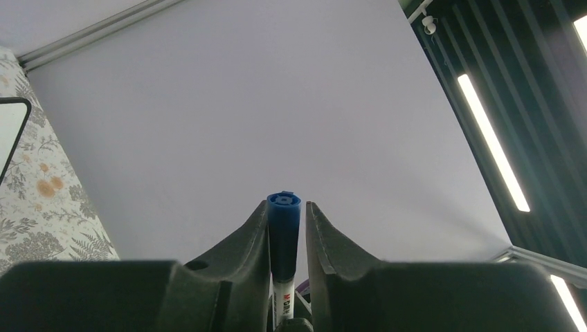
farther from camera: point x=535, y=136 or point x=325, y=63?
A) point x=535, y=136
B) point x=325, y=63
A)
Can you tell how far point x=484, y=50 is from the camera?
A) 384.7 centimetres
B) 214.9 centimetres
B)
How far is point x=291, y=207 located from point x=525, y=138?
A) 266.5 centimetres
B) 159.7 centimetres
A)
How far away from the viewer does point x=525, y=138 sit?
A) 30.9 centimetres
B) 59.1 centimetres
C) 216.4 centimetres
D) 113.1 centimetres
C)
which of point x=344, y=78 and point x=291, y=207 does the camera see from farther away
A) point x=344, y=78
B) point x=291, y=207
A)
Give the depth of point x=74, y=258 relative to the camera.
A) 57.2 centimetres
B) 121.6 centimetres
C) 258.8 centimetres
A)
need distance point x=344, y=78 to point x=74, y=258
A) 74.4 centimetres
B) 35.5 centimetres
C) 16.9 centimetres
A)
